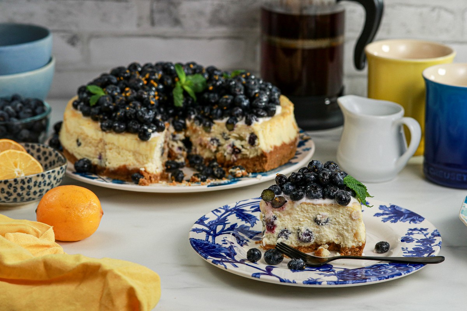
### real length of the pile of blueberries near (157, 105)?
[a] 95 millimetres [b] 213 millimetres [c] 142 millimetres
b

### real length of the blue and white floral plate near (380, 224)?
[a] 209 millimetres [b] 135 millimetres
a

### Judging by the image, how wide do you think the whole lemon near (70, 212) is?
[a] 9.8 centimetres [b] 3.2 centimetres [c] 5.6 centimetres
c

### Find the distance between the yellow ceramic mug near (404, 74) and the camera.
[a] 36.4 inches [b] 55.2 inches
a

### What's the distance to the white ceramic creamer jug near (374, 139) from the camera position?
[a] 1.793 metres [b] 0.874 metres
b

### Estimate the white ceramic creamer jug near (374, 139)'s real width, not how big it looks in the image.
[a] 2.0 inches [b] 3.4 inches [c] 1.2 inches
b

